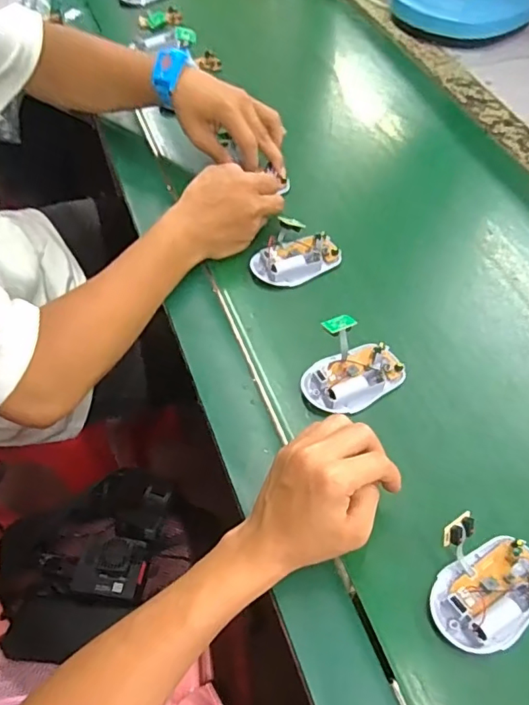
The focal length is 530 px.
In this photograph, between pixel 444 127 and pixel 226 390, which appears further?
pixel 444 127

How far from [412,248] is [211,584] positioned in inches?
16.78

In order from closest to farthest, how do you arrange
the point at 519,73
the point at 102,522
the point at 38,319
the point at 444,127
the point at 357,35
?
the point at 38,319
the point at 102,522
the point at 444,127
the point at 519,73
the point at 357,35

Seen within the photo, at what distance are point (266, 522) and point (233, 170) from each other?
38.4 cm

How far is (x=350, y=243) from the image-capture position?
2.019ft

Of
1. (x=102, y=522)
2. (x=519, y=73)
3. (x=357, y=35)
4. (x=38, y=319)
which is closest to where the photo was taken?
(x=38, y=319)

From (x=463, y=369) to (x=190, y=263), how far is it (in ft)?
0.946

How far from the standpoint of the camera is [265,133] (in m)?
0.657

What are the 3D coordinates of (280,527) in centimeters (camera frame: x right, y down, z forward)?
(1.1, 11.9, 33.9)

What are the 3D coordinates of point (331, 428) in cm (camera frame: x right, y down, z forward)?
(4.7, 5.6, 36.5)

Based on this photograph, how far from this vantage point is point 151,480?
68.3cm

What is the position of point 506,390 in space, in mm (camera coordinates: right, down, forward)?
(214, 37, 465)

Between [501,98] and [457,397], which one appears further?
[501,98]

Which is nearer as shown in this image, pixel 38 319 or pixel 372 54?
pixel 38 319

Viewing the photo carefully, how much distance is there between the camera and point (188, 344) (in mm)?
506

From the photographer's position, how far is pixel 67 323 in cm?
46.4

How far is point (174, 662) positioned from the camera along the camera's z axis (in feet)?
1.043

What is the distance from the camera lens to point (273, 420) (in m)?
0.458

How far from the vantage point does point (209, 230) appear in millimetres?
560

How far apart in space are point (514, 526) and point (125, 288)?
0.392 metres

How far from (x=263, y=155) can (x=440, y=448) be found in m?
0.409

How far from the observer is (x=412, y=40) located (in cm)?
88.9

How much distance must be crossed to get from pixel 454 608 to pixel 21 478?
1259 mm
